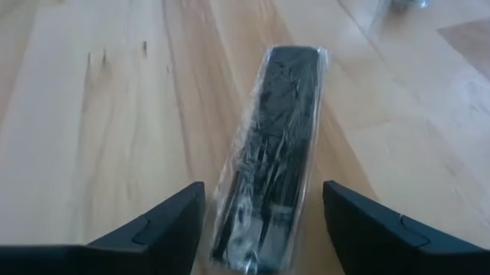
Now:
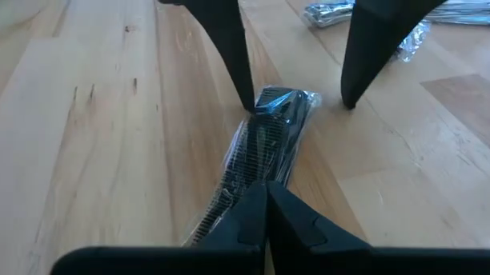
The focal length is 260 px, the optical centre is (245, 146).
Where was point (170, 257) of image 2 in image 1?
on the gripper
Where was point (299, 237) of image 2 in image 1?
on the gripper
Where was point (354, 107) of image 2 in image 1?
moved
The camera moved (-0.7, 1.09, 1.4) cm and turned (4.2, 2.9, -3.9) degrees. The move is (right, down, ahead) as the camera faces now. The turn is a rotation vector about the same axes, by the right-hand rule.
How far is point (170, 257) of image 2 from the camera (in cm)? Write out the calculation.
Same point in image 1: it moves with the camera, so can't triangulate
Estimated depth ≈ 3.4 cm
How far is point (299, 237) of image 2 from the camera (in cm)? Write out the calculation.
Same point in image 1: it moves with the camera, so can't triangulate
Estimated depth ≈ 6.3 cm
